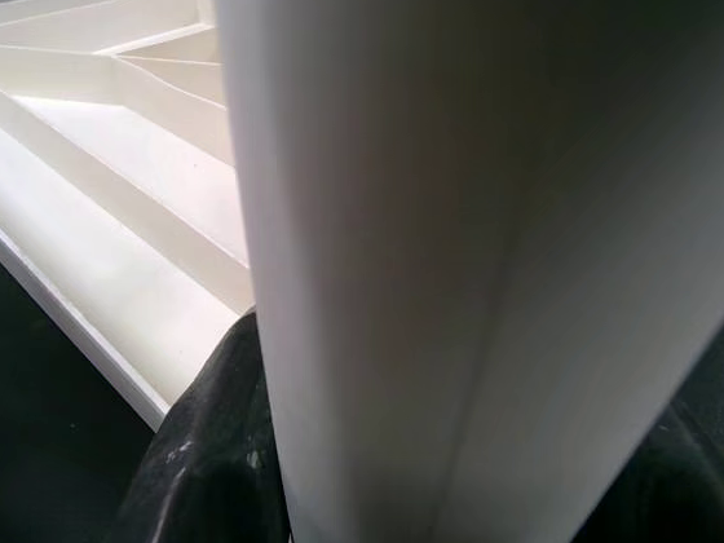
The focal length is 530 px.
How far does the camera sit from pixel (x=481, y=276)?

5.1 cm

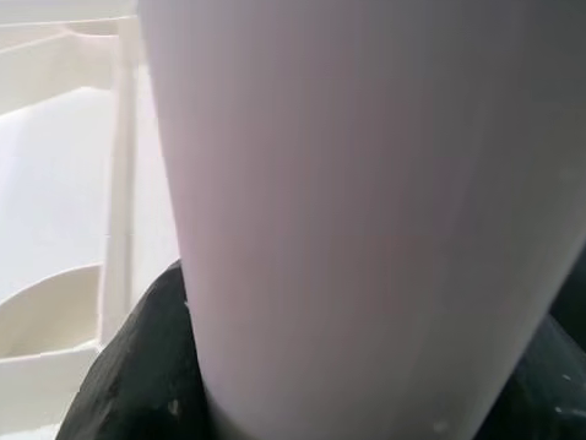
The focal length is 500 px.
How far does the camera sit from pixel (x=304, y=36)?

4.1 cm

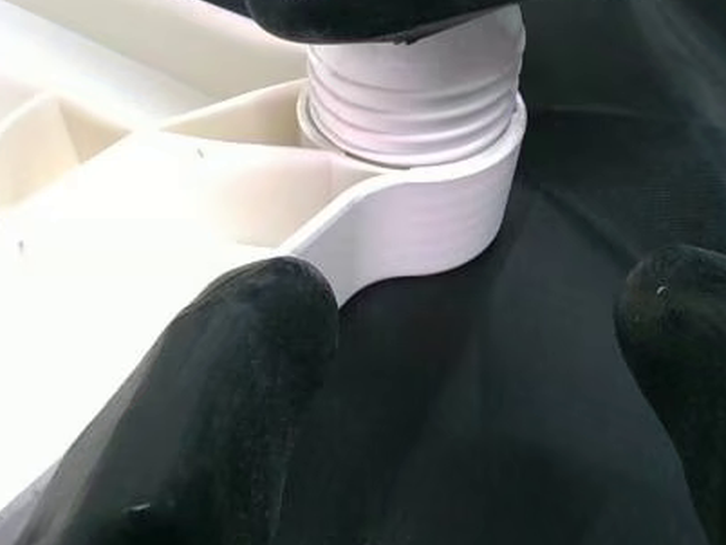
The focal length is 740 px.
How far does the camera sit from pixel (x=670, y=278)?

8.6 cm

